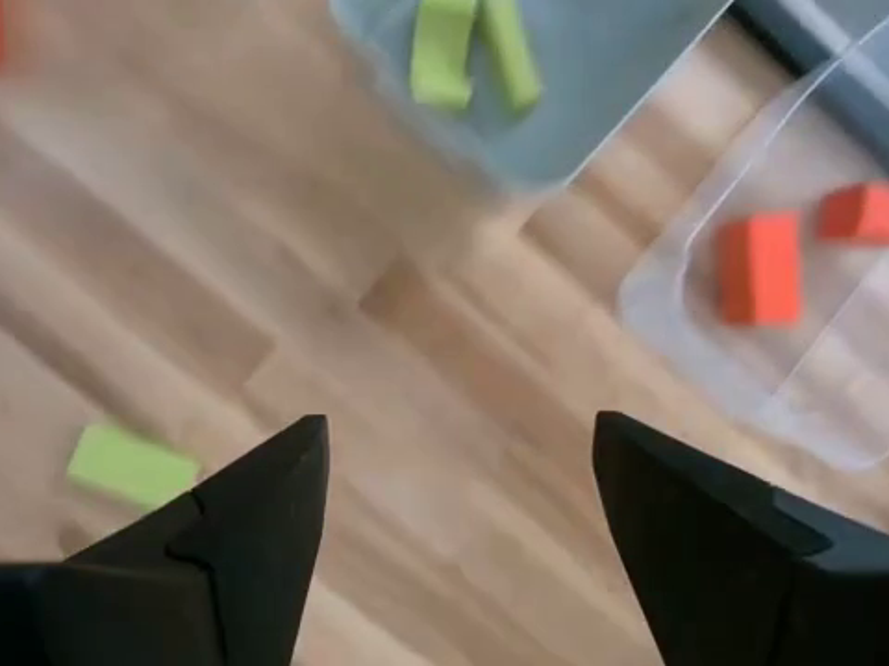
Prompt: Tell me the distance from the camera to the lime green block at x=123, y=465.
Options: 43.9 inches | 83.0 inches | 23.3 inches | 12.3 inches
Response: 12.3 inches

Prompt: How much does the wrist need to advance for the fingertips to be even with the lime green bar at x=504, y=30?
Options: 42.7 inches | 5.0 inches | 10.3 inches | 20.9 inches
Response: 10.3 inches

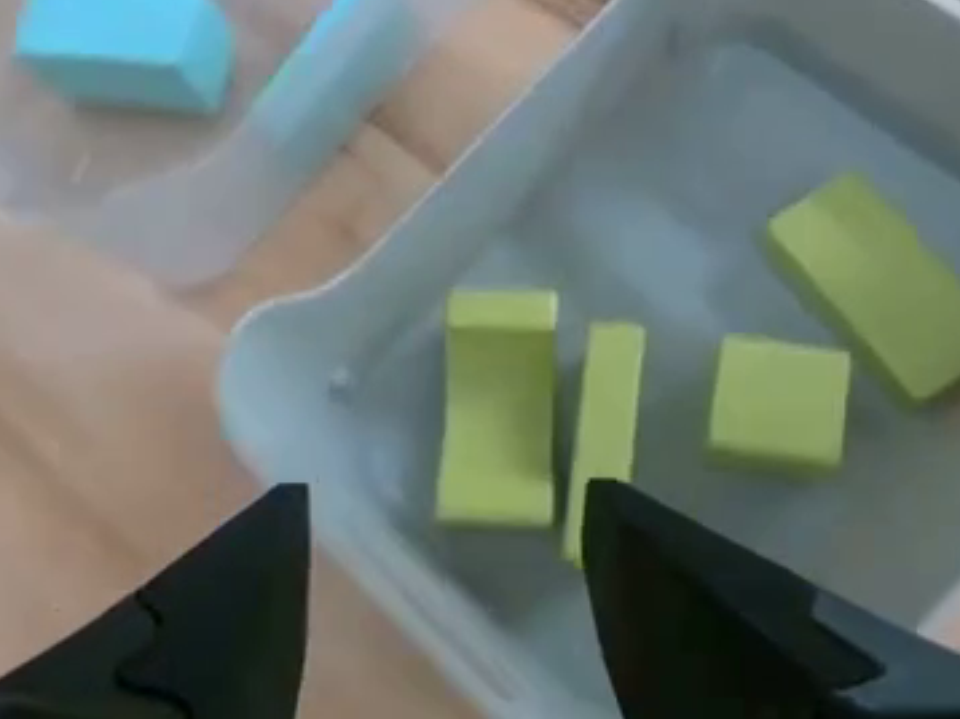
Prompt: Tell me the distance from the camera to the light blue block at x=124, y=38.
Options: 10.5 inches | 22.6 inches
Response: 10.5 inches

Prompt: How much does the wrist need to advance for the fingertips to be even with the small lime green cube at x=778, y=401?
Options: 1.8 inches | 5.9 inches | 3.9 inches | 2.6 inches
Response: 3.9 inches

